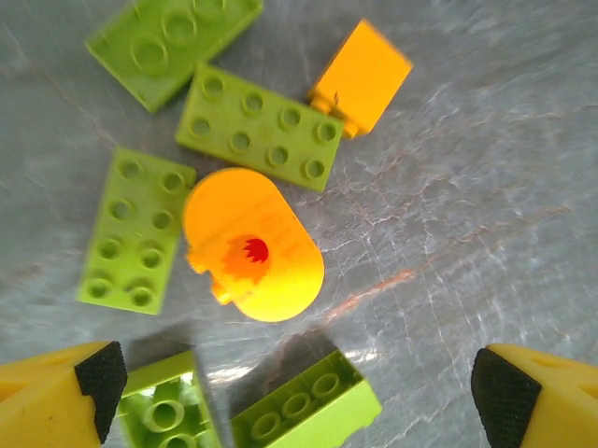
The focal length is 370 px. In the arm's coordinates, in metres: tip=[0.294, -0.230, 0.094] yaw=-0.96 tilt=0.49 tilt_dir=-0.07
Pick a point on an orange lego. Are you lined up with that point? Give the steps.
Orange lego: pixel (264, 263)
Where the gripper would land: (259, 306)
Gap right in the picture ≈ 0.001 m
Gap up in the picture ≈ 0.016 m
Picture right, in the arm's axes = (cos(yaw), sin(yaw)) = (cos(-0.96), sin(-0.96)) = (0.574, -0.819)
Picture up, in the arm's axes = (-sin(yaw), cos(yaw)) = (0.819, 0.574)
Move = gap right · picture right + gap up · picture up = 0.001 · (0.574, -0.819) + 0.016 · (0.819, 0.574) = (0.014, 0.008) m
Target = tip + move = (0.294, -0.230) + (0.014, 0.008) = (0.308, -0.222) m
Length of the move = √(0.014² + 0.008²) = 0.016 m
Lined up (within 0.02 m)? 0.016 < 0.02, so yes
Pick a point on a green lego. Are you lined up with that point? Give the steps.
Green lego: pixel (134, 243)
Where the gripper would land: (259, 306)
Gap right in the picture ≈ -0.047 m
Gap up in the picture ≈ 0.024 m
Picture right, in the arm's axes = (cos(yaw), sin(yaw)) = (cos(-0.96), sin(-0.96)) = (0.574, -0.819)
Picture up, in the arm's axes = (-sin(yaw), cos(yaw)) = (0.819, 0.574)
Move = gap right · picture right + gap up · picture up = -0.047 · (0.574, -0.819) + 0.024 · (0.819, 0.574) = (-0.007, 0.052) m
Target = tip + move = (0.294, -0.230) + (-0.007, 0.052) = (0.287, -0.178) m
Length of the move = √((-0.007)² + 0.052²) = 0.052 m
Lined up (within 0.02 m)? 0.052 ≥ 0.02, so no
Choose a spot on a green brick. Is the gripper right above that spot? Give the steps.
Green brick: pixel (237, 121)
Where the gripper would land: (259, 306)
Gap right in the picture ≈ -0.005 m
Gap up in the picture ≈ 0.072 m
Picture right, in the arm's axes = (cos(yaw), sin(yaw)) = (cos(-0.96), sin(-0.96)) = (0.574, -0.819)
Picture up, in the arm's axes = (-sin(yaw), cos(yaw)) = (0.819, 0.574)
Move = gap right · picture right + gap up · picture up = -0.005 · (0.574, -0.819) + 0.072 · (0.819, 0.574) = (0.056, 0.045) m
Target = tip + move = (0.294, -0.230) + (0.056, 0.045) = (0.350, -0.185) m
Length of the move = √(0.056² + 0.045²) = 0.072 m
Lined up (within 0.02 m)? 0.072 ≥ 0.02, so no
